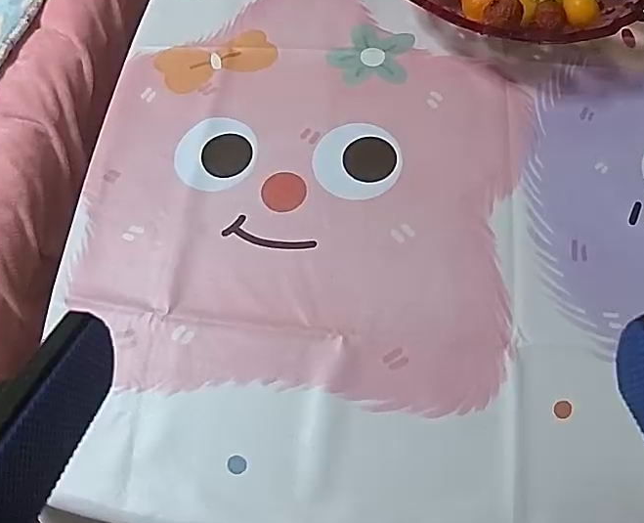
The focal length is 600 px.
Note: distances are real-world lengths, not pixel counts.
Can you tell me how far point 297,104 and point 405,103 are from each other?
0.089 metres

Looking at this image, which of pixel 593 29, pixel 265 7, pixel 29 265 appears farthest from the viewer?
pixel 29 265

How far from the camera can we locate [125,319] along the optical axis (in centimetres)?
42.0

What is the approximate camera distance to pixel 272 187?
45.4 cm

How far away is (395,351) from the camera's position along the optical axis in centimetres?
39.8

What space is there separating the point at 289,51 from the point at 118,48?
1.287 feet

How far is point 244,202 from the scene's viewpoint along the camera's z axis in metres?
0.450

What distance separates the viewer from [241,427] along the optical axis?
0.385 m

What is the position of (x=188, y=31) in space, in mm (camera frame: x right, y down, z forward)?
(-129, -211, 526)

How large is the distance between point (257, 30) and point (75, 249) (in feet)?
0.837

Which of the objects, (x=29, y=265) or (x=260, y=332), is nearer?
(x=260, y=332)

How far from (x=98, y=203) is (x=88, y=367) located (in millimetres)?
383

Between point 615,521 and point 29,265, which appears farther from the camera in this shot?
point 29,265

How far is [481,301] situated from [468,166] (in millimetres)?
109

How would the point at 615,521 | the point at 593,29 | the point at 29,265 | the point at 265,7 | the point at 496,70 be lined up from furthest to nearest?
the point at 29,265
the point at 265,7
the point at 496,70
the point at 593,29
the point at 615,521

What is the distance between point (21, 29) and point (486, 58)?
62.0 centimetres

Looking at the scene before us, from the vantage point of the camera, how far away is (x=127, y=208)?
1.496 ft

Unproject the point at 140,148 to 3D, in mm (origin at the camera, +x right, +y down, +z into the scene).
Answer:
(-152, -90, 478)

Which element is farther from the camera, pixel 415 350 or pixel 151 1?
pixel 151 1

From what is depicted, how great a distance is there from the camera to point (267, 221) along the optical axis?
443 millimetres

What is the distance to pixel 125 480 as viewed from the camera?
375 mm

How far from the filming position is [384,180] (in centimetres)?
44.8

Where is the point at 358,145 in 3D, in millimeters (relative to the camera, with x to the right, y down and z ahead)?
(28, -90, 463)
